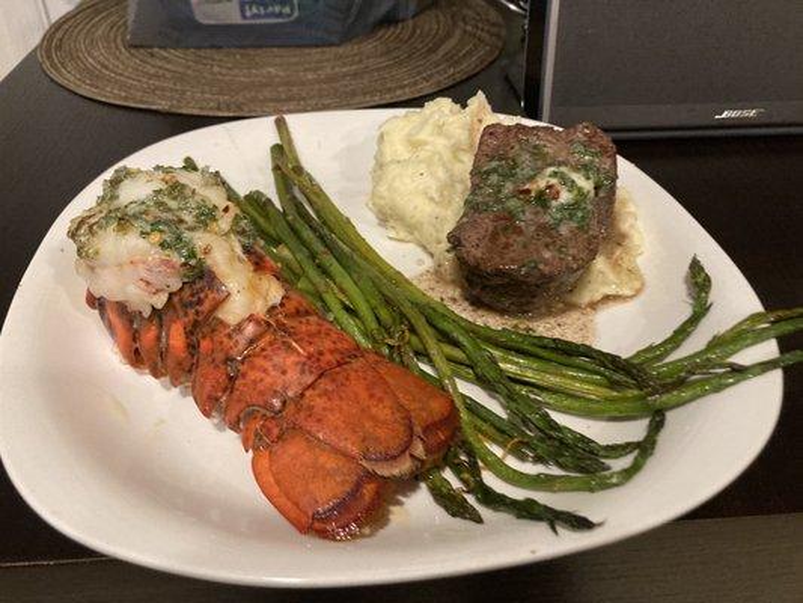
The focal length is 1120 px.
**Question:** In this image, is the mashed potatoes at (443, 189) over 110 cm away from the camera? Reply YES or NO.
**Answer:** NO.

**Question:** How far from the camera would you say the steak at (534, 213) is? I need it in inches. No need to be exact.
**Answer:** ~18 in.

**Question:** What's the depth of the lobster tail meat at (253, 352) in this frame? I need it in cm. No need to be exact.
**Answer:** ~42 cm.

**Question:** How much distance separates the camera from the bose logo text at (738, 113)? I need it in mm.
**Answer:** ~592 mm.

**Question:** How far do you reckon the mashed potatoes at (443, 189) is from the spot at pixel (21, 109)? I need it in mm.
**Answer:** ~275 mm.

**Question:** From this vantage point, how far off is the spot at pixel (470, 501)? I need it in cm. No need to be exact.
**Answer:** ~40 cm.

